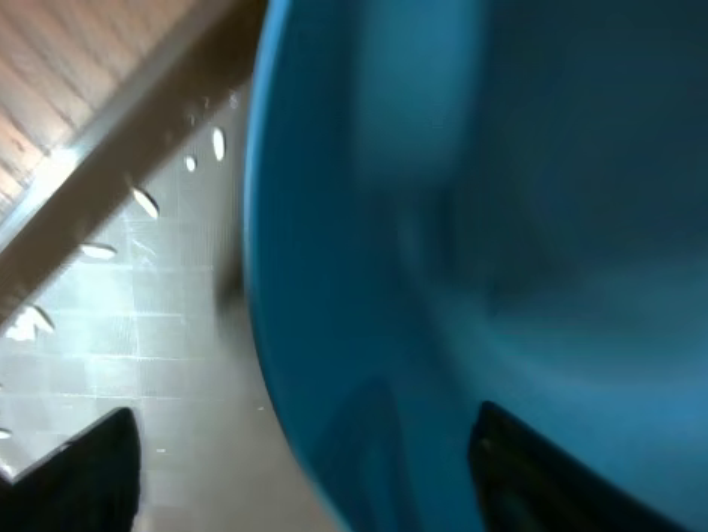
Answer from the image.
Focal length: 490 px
Would you say the large blue bowl at pixel <514, 205> is less than 0.045 metres from the gripper's fingertips?
Options: Yes | No
No
